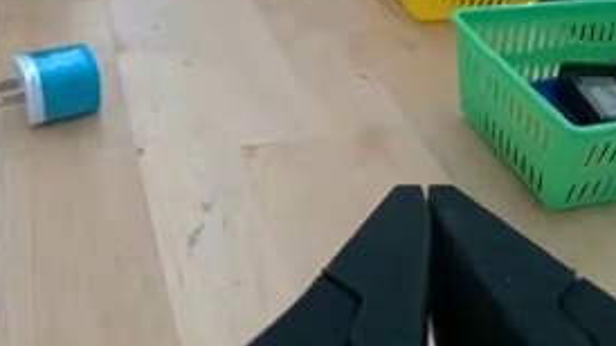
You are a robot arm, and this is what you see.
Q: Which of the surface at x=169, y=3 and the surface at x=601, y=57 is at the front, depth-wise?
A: surface at x=601, y=57
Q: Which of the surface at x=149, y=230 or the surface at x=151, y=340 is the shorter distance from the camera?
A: surface at x=151, y=340
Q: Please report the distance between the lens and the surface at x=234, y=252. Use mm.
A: 304
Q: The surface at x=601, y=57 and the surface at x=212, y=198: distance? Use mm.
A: 239
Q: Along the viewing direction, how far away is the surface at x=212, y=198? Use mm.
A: 329
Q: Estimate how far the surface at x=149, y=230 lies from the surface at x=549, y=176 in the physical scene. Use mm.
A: 174
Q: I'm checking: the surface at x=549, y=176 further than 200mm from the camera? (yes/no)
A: Yes.
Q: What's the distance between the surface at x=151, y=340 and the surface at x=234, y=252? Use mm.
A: 51
